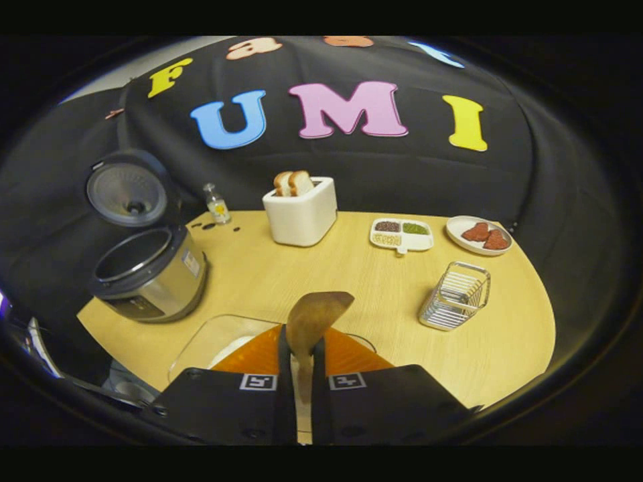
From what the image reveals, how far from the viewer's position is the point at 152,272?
0.758 feet

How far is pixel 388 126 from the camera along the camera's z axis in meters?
0.514

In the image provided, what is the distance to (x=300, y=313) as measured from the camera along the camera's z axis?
0.121 m

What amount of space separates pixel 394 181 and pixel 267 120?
506mm

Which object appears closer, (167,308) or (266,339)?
(266,339)

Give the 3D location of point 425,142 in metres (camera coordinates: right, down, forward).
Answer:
(0.361, -0.382, 0.517)

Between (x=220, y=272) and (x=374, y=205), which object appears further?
(x=374, y=205)

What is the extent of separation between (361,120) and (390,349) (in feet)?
2.225

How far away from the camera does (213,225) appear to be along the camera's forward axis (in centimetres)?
68.8

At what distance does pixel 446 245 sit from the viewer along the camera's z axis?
443 millimetres

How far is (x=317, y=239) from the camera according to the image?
1.595 ft

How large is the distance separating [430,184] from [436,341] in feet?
1.914

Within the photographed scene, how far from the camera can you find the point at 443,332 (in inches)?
9.71

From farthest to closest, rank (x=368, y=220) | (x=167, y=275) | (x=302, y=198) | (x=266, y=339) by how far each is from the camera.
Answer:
(x=368, y=220), (x=302, y=198), (x=167, y=275), (x=266, y=339)

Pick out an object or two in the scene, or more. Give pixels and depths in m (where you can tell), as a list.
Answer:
- plate (479, 235)
- wooden spoon (313, 320)
- small bottle (216, 204): 0.648 m
- divided dish (402, 235): 0.483 m
- rice cooker (147, 271): 0.228 m
- wire holder (456, 294)

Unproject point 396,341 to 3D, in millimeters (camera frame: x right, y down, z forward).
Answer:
(119, 167, 255)

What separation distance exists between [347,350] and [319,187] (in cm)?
41.1

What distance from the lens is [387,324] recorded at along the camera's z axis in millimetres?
286
